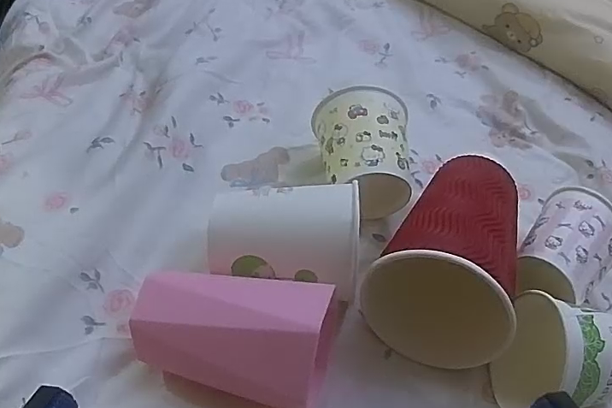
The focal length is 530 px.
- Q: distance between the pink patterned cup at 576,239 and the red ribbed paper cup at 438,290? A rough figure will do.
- 0.11 meters.
